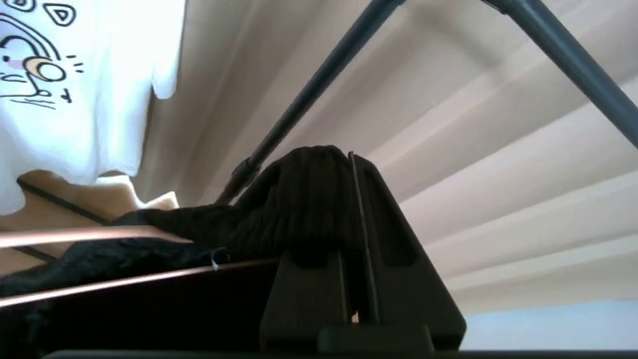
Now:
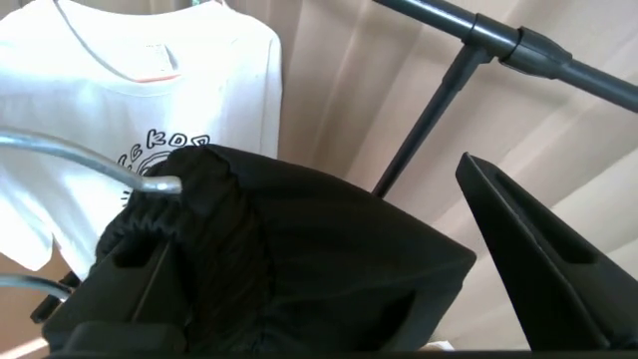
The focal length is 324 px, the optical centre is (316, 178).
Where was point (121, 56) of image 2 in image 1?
out of view
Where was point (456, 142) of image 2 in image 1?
[382, 87]
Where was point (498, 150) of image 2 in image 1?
[422, 104]
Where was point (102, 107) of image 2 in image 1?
out of view
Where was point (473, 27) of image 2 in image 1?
out of view
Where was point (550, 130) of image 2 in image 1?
[475, 93]
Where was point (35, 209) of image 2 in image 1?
out of view
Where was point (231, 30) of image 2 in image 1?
out of view
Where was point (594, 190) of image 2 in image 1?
[495, 162]
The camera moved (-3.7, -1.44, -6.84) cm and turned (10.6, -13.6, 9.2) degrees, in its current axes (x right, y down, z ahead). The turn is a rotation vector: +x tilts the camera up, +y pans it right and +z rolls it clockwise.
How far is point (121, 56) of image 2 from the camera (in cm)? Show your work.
Match in image 1: out of view, so can't triangulate
Depth ≈ 39.3 cm
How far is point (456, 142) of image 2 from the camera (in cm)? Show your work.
Match in image 1: (382, 87)
Lens distortion: small
Without the rotation = (382, 87) rotated by (-10.6, 13.6, -9.2) degrees = (452, 129)
Disparity in y = 129 - 142 = -13 px
Pixels from centre = 129 - 178 = -49 px
Depth = (focal length * move down - pixels from centre * move ahead) / disparity = (324 * (-1.44) - (-49) * (-6.84)) / (-13) = (-466.56 - 335.16) / (-13) = -801.72 / (-13) = 61.7 cm
